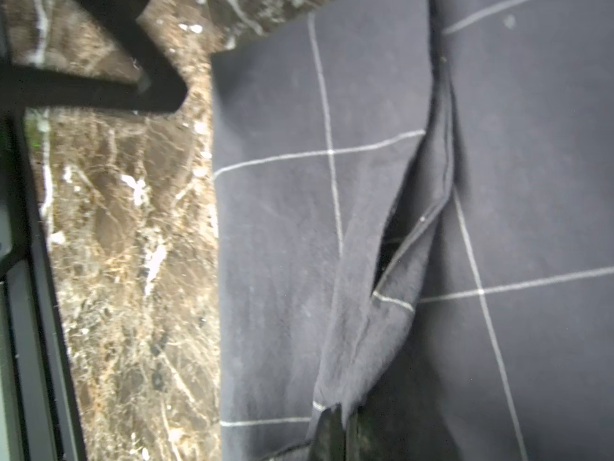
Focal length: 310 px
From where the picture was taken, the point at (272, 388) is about 0.12 metres away.
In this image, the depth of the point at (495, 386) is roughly 0.09 metres.
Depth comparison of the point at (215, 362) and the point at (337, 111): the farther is the point at (215, 362).
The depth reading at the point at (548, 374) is 0.08 metres.
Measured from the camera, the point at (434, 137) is 0.10 metres away.
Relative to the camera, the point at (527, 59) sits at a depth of 0.09 metres.
